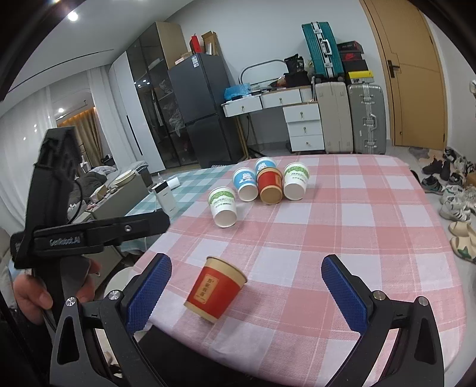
Going from the white cup @ 222,198 to the cloth @ 364,210 in camera left/right, up/down and forward/back terms: 32.4 centimeters to the right, 2.9 centimeters down and 8.5 centimeters back.
The horizontal direction the red cup @ 219,282 must move in the image to reach the cloth @ 364,210 is right.
The way the cloth @ 364,210 must go, vertically in the frame, to land at the red cup @ 219,282 is down.
versus the red cup @ 219,282, the cloth @ 364,210 in camera depth: farther
